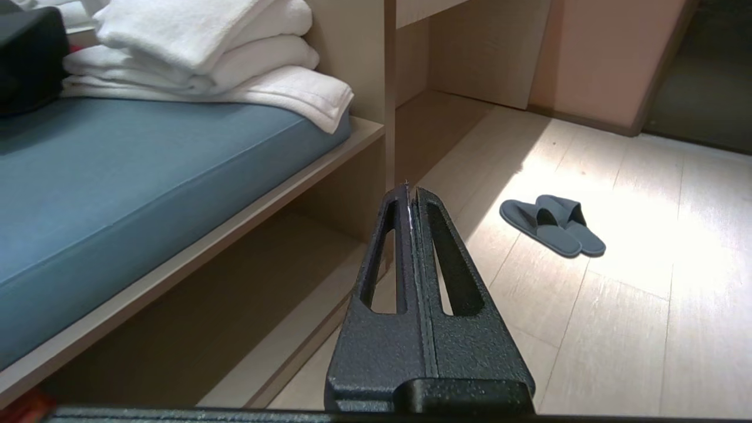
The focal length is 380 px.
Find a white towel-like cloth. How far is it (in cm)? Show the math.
Location: (103, 62)
Edges: (74, 74), (318, 61)
Apparent size = √((318 − 74)² + (74 − 61)²) = 244 px
Physical size ≈ 41.6 cm
Distance from the camera = focal length × physical size ÷ apparent size = 380 × 41.6 ÷ 244 = 64.8 cm
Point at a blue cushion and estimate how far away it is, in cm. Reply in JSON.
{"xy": [129, 174], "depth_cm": 45.5}
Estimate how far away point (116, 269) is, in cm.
42.0
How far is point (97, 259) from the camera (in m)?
0.401
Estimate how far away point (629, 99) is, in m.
1.531
